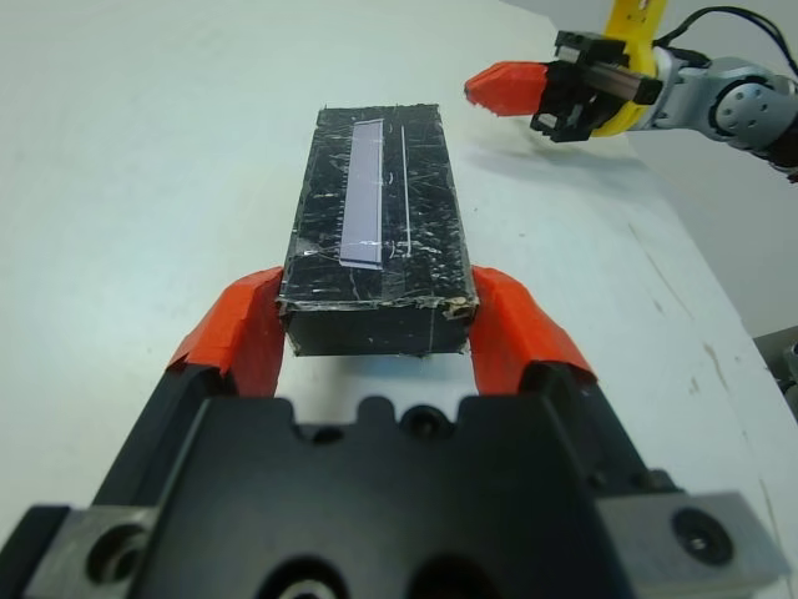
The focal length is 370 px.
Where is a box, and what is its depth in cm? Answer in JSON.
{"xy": [378, 281], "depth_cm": 10.8}
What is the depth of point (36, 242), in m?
0.159
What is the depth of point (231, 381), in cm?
7.8
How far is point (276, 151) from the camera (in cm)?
24.2
